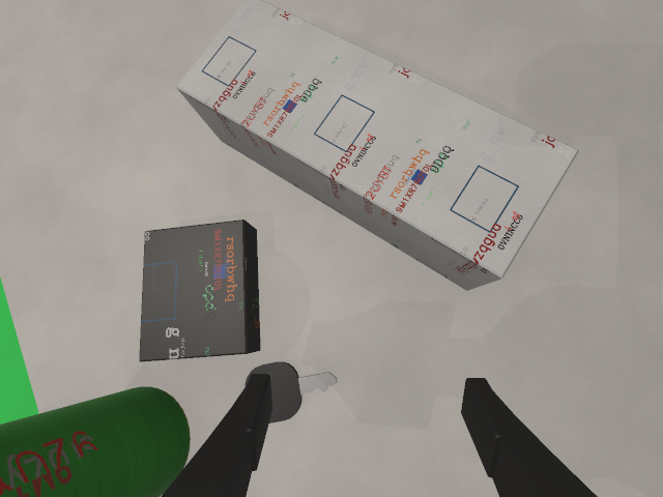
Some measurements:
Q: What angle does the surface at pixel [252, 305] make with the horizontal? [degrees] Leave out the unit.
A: 90
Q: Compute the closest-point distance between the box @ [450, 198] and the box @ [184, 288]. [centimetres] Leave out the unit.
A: 3
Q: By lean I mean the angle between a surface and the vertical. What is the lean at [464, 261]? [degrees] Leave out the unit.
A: 1
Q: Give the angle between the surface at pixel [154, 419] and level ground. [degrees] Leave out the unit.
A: 90
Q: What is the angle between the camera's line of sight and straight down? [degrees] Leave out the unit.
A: 14
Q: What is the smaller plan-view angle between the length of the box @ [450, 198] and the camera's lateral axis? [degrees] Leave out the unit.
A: 34
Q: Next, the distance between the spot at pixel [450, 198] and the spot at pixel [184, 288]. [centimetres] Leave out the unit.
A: 13
